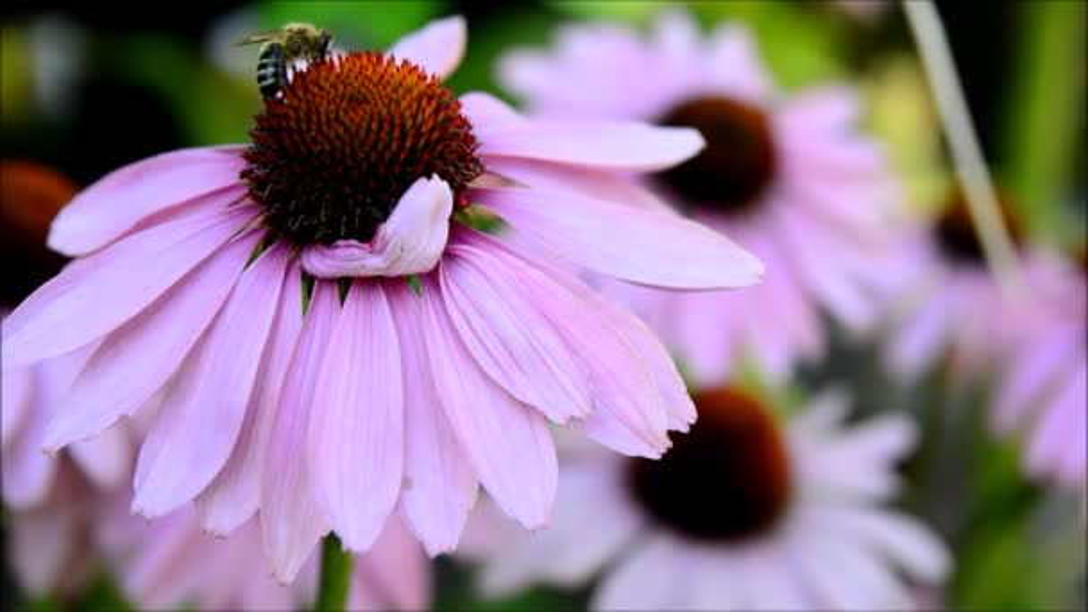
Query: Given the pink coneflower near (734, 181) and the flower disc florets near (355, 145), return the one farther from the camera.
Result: The pink coneflower.
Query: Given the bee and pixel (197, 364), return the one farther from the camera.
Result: The bee.
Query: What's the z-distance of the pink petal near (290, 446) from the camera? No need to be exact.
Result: ~26 cm.
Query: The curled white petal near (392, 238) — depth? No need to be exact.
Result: ~27 cm.
